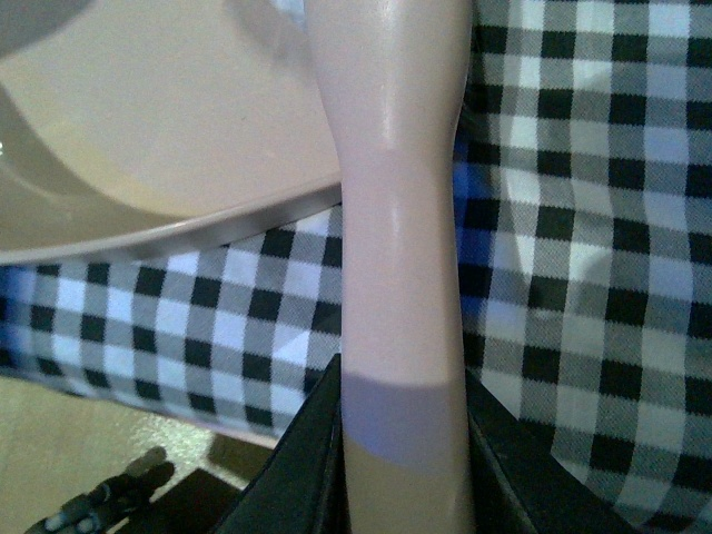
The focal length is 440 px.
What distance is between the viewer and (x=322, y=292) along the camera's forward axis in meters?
0.138

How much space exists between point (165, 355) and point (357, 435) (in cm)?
9.4

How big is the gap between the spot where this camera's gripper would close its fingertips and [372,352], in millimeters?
21

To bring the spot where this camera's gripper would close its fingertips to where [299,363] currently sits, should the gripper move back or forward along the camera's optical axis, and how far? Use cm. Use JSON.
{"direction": "forward", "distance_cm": 3.6}

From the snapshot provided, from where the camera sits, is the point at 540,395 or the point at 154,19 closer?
the point at 540,395

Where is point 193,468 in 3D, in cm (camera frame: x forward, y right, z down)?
(63.5, -23.5, 28.4)

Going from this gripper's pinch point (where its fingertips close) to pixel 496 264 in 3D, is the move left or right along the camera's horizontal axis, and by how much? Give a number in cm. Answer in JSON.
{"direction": "right", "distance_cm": 3.4}

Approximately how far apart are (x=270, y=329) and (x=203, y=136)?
71mm

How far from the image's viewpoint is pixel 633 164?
129 millimetres

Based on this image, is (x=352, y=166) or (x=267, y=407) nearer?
(x=352, y=166)

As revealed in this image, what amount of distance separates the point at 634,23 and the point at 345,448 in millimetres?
150

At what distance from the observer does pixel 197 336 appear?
14.4 cm

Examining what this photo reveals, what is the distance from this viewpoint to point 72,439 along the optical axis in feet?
2.200

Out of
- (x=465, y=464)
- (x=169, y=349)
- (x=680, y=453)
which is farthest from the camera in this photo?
(x=169, y=349)

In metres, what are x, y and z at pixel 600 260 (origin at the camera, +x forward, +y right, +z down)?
(0.126, 0.070, -0.003)

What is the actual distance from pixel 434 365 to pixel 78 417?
2.521 feet

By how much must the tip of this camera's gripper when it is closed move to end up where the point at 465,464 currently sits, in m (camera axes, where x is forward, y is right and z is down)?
(-0.024, 0.011, 0.011)

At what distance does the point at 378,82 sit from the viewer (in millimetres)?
92

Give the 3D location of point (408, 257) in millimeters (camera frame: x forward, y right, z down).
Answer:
(85, 10, -3)

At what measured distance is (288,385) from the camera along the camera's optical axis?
0.138m

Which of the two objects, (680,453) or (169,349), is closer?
(680,453)

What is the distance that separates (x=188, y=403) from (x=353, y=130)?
0.109m

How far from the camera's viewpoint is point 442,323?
0.270 ft

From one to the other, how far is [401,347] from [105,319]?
0.118 metres

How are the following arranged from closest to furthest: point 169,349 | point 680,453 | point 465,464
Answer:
point 465,464, point 680,453, point 169,349

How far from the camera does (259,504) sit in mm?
61

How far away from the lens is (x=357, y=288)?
87 millimetres
